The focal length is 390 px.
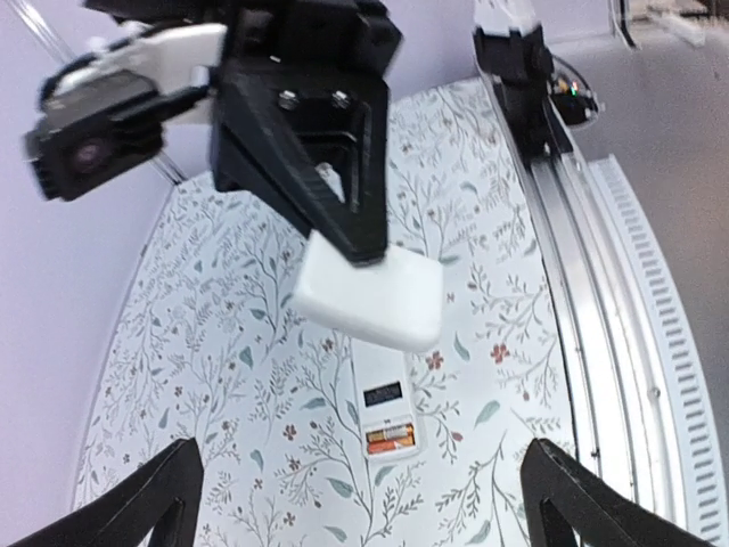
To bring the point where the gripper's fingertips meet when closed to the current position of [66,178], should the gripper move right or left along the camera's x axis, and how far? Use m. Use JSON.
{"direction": "left", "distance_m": 0.106}

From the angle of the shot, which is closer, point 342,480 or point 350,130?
point 350,130

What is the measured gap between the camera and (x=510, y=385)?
319 mm

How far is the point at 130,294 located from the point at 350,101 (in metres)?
0.698

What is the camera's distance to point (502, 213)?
0.424m

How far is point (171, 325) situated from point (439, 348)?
1.376 feet

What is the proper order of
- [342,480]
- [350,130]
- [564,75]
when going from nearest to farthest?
1. [350,130]
2. [342,480]
3. [564,75]

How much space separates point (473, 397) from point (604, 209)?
250 millimetres

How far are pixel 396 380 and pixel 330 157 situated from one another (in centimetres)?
24.5

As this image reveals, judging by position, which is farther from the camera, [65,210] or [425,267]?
[65,210]

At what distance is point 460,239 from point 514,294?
0.311ft

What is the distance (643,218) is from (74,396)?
2.882 ft

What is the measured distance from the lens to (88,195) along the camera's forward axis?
25.39 inches

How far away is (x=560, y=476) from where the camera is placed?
0.240 ft

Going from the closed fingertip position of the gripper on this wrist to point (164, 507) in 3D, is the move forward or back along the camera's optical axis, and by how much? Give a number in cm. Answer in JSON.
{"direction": "back", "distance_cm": 2.2}

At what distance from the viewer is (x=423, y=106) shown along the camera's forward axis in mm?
604

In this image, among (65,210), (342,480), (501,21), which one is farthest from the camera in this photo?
(65,210)

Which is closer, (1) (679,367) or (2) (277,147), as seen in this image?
(2) (277,147)

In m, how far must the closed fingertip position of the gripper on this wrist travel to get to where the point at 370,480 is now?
0.270

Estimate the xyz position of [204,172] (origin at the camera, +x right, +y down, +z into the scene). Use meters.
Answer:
(-0.349, -0.211, 0.802)

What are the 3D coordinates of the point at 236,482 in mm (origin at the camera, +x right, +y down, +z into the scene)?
(-137, 237, 369)

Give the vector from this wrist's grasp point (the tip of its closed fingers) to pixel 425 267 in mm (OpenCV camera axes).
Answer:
(22, -53, 41)

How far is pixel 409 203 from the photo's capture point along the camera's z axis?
1.615ft

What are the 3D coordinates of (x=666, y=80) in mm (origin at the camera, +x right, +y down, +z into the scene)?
(471, -288, 422)

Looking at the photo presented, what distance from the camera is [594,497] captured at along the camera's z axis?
0.061 m

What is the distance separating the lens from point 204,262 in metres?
0.610

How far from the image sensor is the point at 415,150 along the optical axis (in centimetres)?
54.7
